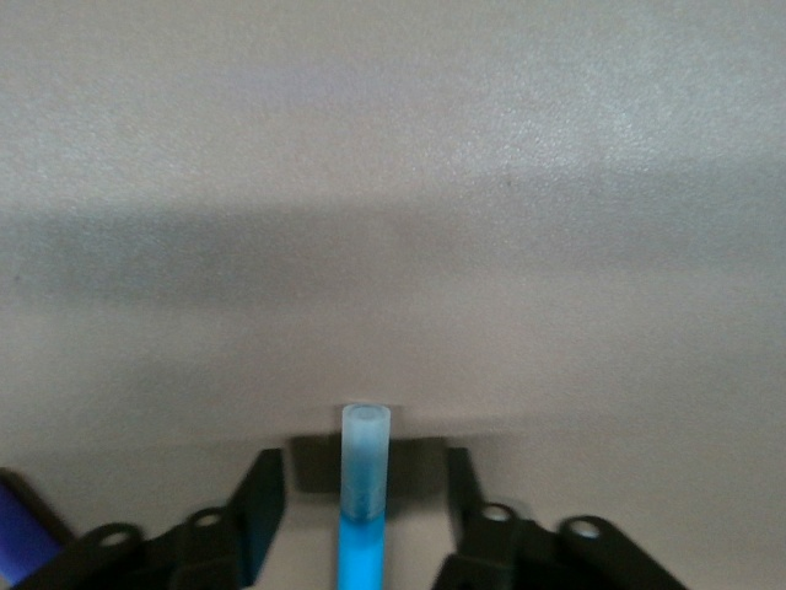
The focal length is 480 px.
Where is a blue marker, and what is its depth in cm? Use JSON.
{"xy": [366, 423], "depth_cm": 14.5}
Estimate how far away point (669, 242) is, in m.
0.142
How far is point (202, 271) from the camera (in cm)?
14.3
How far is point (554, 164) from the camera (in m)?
0.137
